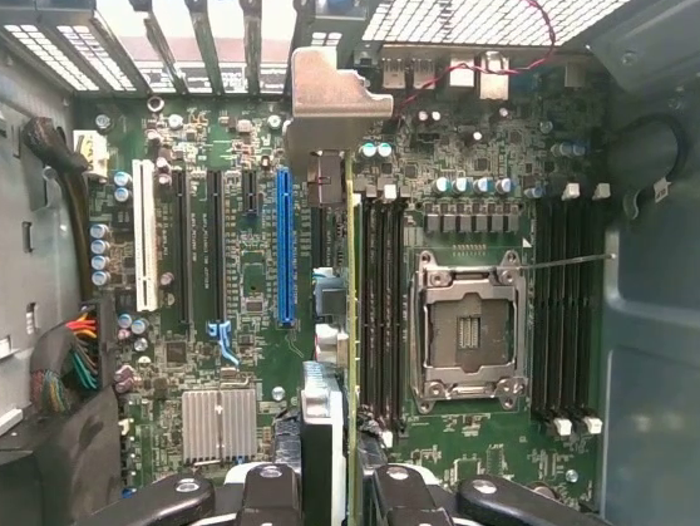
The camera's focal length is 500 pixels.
For the heatsink @ column 220, row 424, the width is four centimetres.
In this photo, of the gpu @ column 325, row 440 and the heatsink @ column 220, row 424, the more distant one is the heatsink.
The distance from the camera to the green motherboard @ column 240, row 290 comes out to thirty centimetres.
The camera is separated from the bare CPU socket @ column 467, row 329 by thirty-one centimetres.
